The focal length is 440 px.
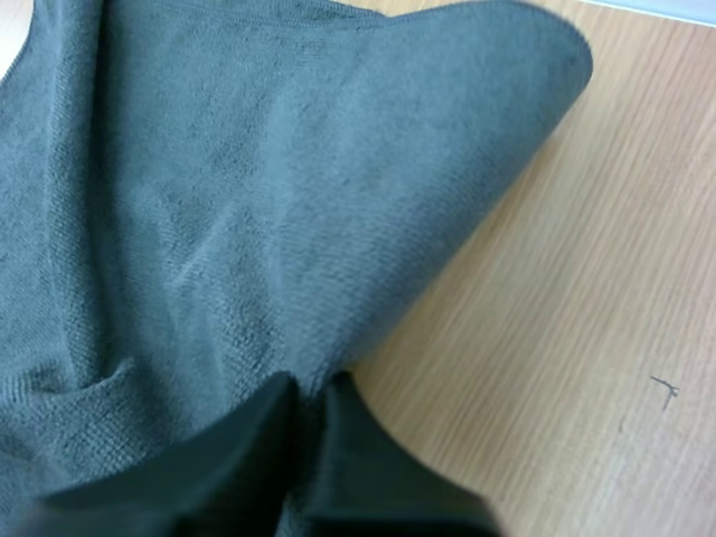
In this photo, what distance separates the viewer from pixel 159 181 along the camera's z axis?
0.719ft

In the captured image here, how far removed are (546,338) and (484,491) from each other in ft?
0.21

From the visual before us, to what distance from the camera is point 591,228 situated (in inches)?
7.01

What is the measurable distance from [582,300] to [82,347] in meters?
0.21

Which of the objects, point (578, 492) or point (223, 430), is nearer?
point (223, 430)

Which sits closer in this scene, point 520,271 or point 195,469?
point 195,469

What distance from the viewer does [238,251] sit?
0.601 feet

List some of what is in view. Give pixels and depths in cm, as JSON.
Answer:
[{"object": "towel", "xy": [224, 200], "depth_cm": 20.2}]

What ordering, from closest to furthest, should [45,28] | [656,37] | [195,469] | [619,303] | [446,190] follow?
[195,469] < [446,190] < [619,303] < [656,37] < [45,28]

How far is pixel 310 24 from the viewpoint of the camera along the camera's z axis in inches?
8.54

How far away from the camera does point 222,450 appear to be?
0.07m

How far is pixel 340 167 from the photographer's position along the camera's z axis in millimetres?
168

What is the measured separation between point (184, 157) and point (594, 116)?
19.6cm

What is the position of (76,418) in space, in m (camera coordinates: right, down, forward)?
(-0.115, 0.059, 0.173)

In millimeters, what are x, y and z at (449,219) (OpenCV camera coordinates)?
(27, -17, 138)

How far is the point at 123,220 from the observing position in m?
0.22

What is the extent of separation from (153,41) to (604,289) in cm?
26.4

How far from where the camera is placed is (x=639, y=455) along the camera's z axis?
0.16 meters
